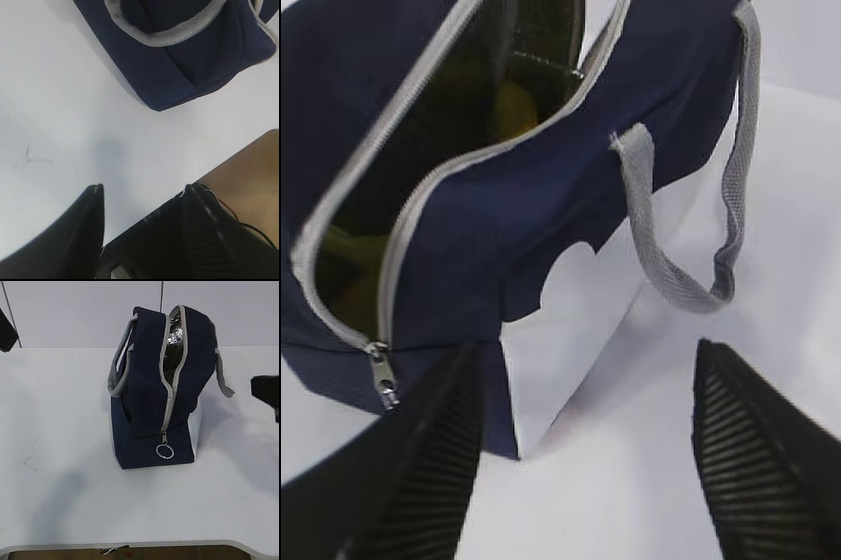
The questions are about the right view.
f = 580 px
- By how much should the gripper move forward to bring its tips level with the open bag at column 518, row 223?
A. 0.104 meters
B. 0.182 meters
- A.
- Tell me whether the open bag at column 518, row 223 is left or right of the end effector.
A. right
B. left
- B.
